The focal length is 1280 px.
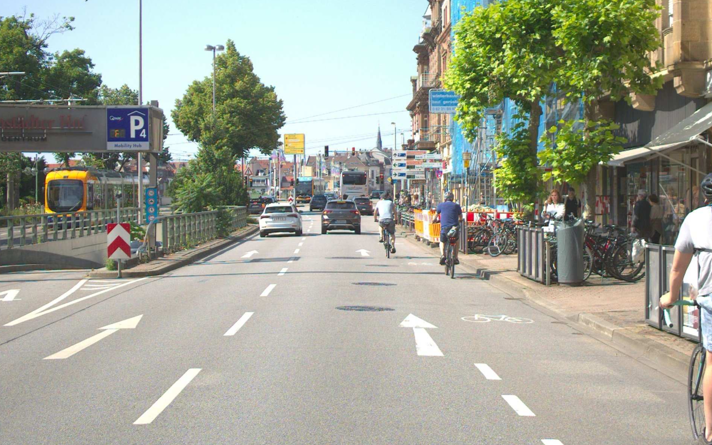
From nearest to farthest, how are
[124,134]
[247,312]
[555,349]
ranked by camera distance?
[555,349], [247,312], [124,134]

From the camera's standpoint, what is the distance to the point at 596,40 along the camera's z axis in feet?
80.2

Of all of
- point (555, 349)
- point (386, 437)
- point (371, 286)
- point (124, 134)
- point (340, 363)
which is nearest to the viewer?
point (386, 437)

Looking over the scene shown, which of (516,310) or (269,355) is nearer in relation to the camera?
(269,355)

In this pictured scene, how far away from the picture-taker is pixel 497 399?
33.5 ft

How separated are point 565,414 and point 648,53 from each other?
16.8m

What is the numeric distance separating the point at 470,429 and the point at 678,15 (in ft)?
73.8

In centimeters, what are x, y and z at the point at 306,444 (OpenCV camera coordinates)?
(-31, 139, 812)

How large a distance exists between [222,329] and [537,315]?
4897 mm

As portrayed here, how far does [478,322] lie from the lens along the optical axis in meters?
16.7

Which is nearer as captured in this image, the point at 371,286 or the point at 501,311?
the point at 501,311

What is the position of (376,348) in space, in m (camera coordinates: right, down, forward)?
(0.22, 1.32, 13.58)

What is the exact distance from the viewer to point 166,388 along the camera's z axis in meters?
10.7

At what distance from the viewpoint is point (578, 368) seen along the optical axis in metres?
12.3

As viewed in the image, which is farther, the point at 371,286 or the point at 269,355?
the point at 371,286

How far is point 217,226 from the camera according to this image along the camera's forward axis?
45.9 meters

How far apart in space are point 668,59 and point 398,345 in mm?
17948

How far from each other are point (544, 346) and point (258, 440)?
6.34 metres

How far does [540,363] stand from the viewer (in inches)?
498

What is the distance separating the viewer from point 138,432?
8.70m

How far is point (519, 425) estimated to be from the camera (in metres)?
8.92

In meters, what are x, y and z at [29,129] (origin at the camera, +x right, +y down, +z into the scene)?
(-8.24, -2.32, 32.35)

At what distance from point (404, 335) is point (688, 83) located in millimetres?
15214
